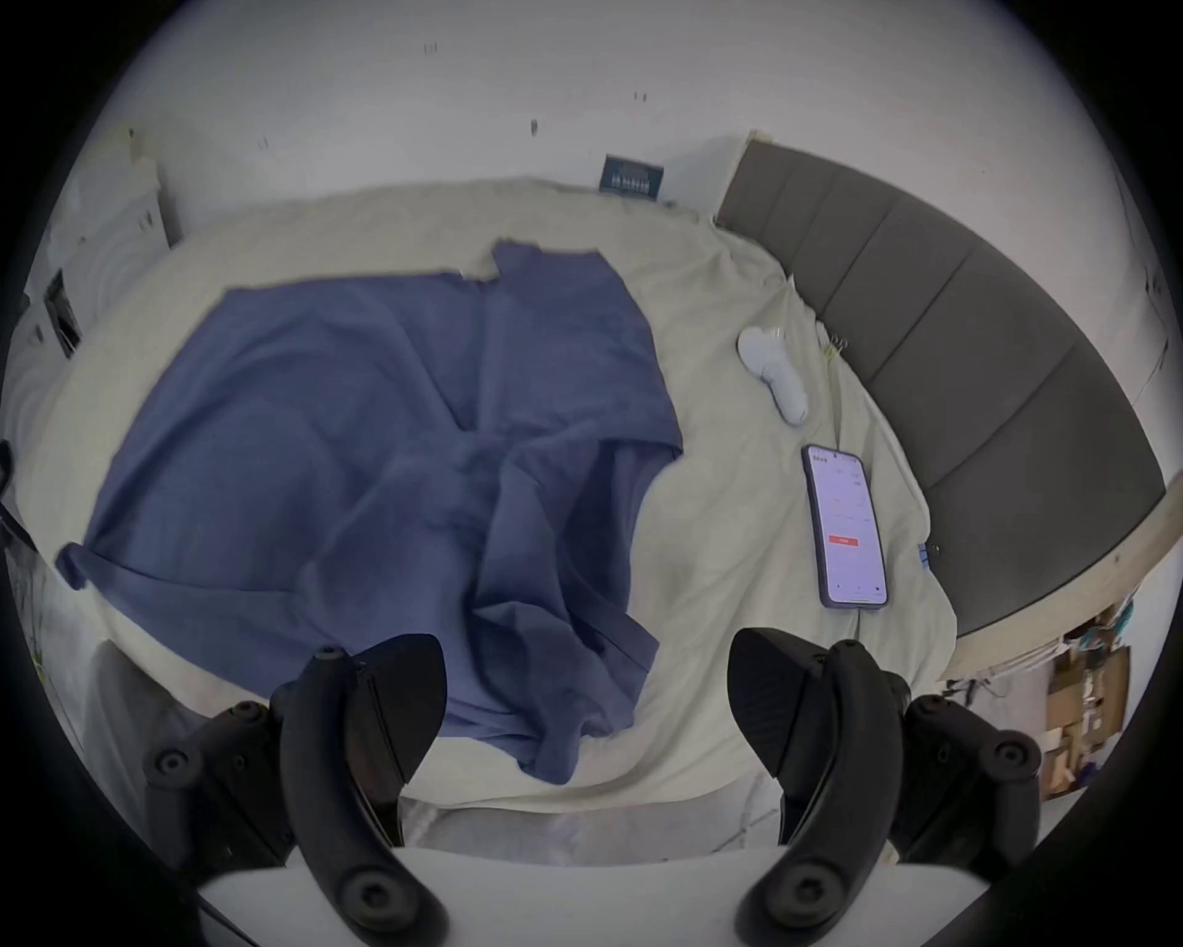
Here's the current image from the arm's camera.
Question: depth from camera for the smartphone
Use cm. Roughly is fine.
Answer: 24 cm

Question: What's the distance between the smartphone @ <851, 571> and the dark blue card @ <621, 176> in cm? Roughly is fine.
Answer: 113 cm

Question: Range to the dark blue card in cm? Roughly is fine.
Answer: 79 cm

